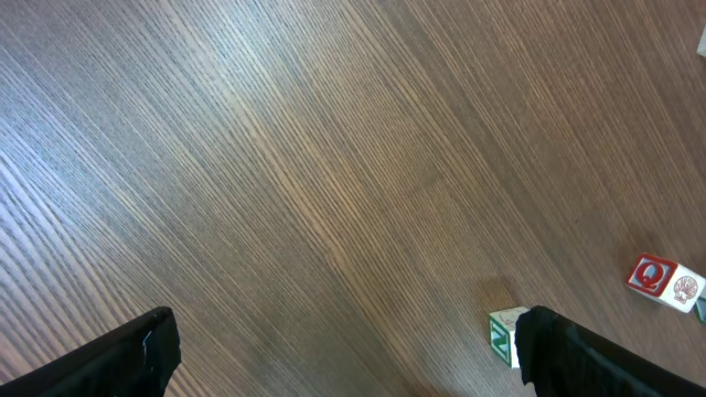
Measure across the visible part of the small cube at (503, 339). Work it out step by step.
Actual size ≈ 3.5 cm
Edge pixels: (501, 357), (509, 309)
Size in pixels = sqrt((509 - 501)^2 + (357 - 309)^2) = 49 px
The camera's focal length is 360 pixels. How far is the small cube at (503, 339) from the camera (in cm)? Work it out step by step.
Distance = focal length * actual size / size in pixels = 360 * 3.5 / 49 = 25.7 cm
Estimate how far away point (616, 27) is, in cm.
26.2
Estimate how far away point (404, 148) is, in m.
0.249
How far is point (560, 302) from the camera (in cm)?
28.5
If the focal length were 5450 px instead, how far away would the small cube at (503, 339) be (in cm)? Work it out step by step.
Distance = focal length * actual size / size in pixels = 5450 * 3.5 / 49 = 389.3 cm
